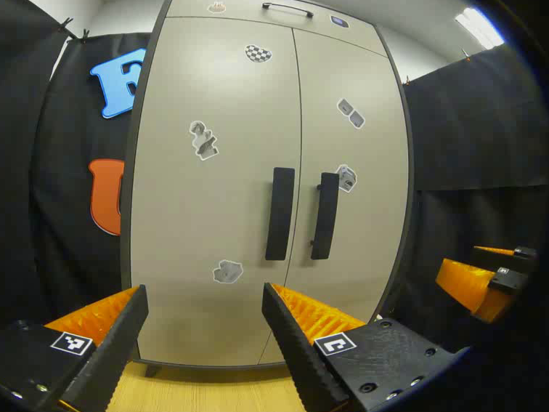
the shoe cabinet at (214, 213) observed depth	12.3 in
nearest pick (the surface at (308, 294), the surface at (154, 110))	The surface at (154, 110)
distance camera to the surface at (42, 155)	18.1 in
distance from camera to the surface at (251, 194)	12.8 in
camera depth of the surface at (92, 73)	20.5 in
depth to the surface at (151, 321)	11.9 in
the surface at (149, 354) z-depth	12.1 in
